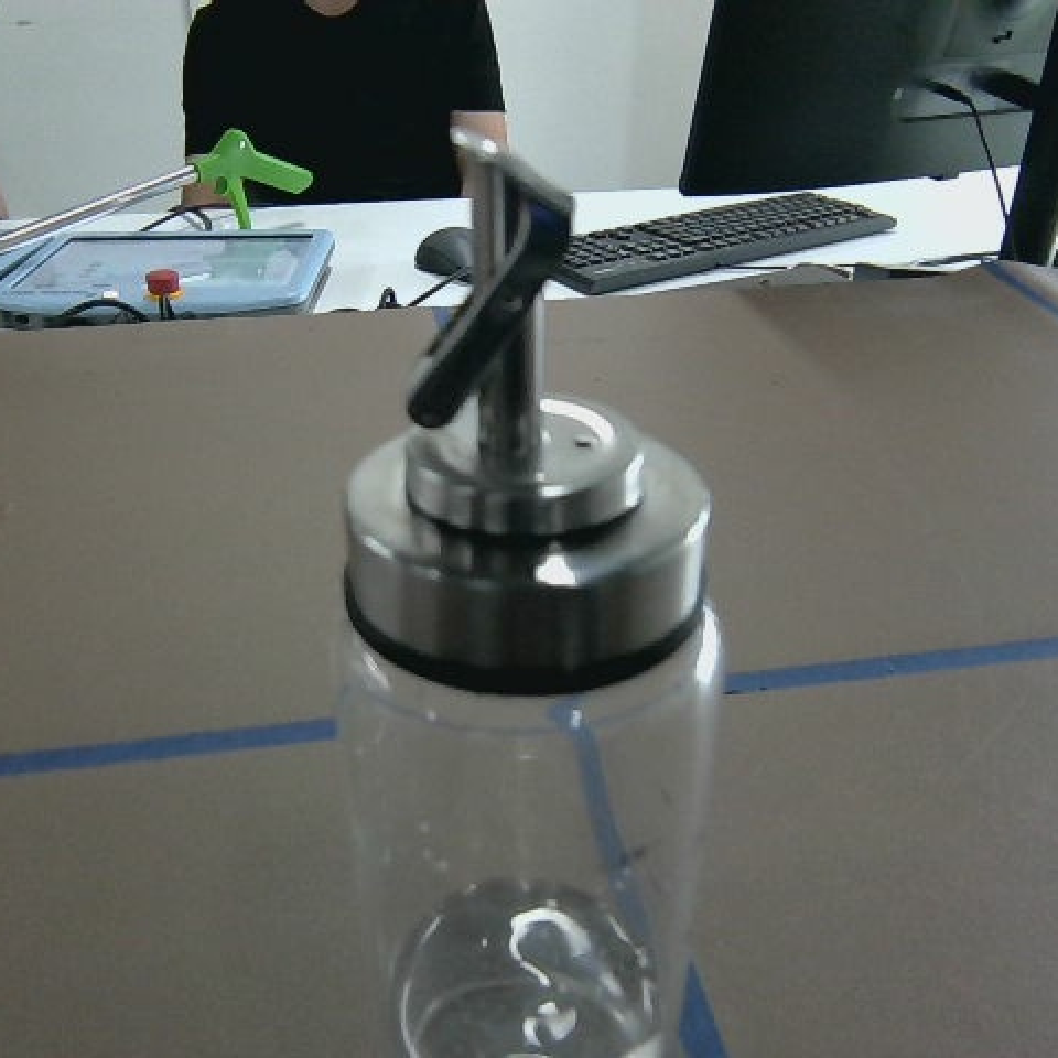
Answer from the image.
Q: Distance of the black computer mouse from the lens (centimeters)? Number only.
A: 106.1
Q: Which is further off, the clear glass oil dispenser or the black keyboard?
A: black keyboard
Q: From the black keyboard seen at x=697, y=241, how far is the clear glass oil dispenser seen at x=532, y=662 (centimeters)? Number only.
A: 104.9
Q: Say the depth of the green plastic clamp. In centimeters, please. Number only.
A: 110.9
